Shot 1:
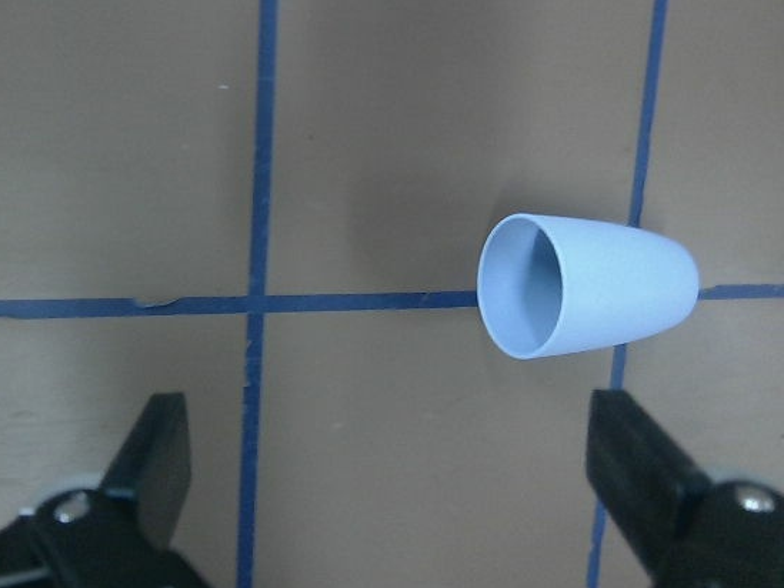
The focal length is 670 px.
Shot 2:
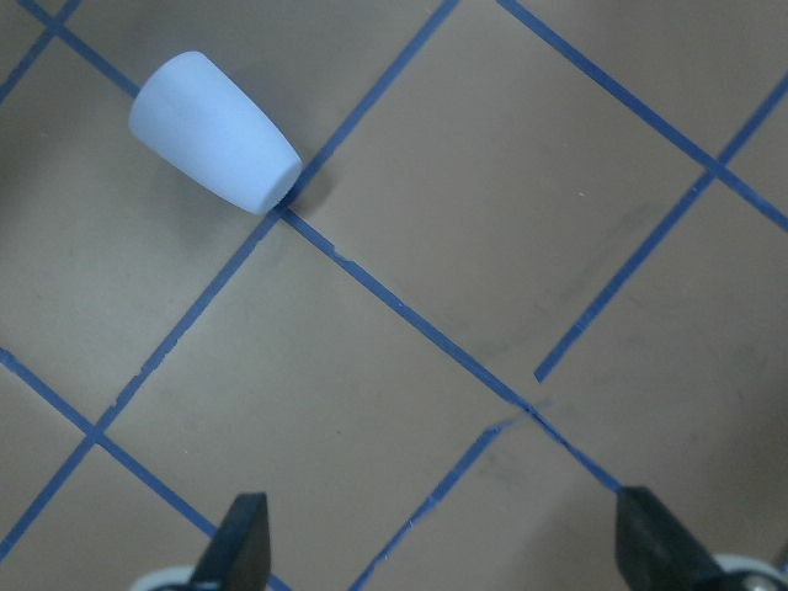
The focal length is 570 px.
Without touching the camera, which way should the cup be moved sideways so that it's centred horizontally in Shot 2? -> right
